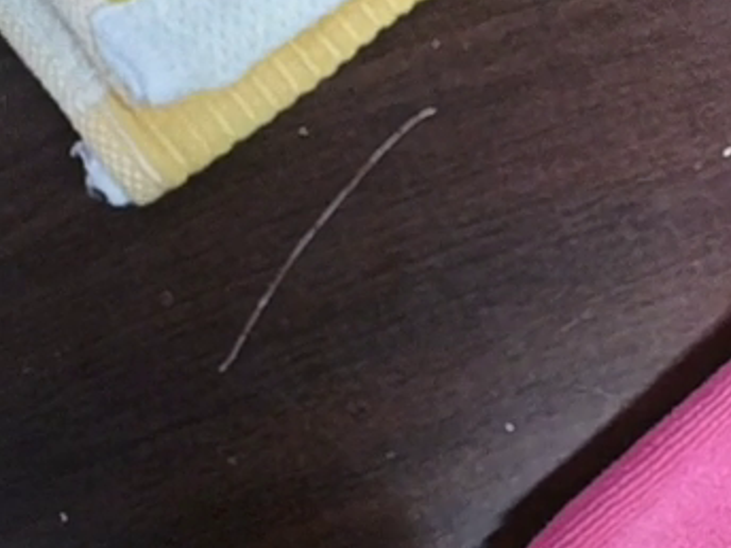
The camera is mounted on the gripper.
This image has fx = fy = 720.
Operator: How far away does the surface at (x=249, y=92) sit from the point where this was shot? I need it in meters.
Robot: 0.109 meters.
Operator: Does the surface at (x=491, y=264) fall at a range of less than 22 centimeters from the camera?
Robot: Yes.
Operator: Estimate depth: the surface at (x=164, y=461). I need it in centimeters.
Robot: 11.0 centimeters.
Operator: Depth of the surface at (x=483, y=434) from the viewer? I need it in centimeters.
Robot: 11.5 centimeters.
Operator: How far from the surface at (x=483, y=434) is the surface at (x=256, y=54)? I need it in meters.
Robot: 0.071 meters.
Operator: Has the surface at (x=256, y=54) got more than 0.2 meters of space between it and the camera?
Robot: No.
